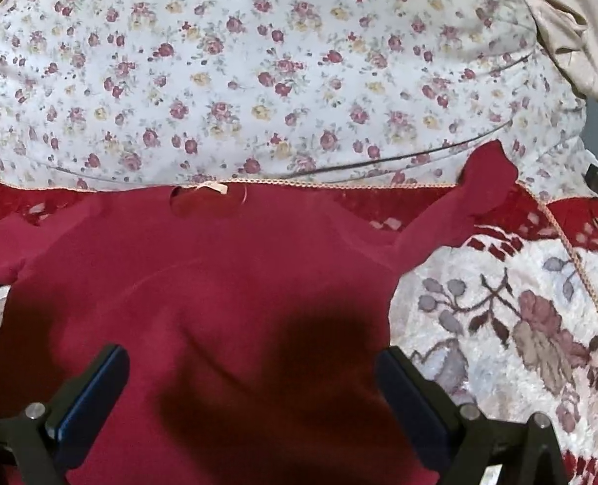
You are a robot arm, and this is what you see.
The surface at x=242, y=11 lies at a distance from the surface at x=329, y=317 of about four hundred thirty-eight millimetres.
Measured from the camera, the farther of the surface at x=212, y=419 and the surface at x=419, y=37 is the surface at x=419, y=37.
With the surface at x=329, y=317 set to zero depth, the surface at x=125, y=240 sits at sixty-four millimetres.
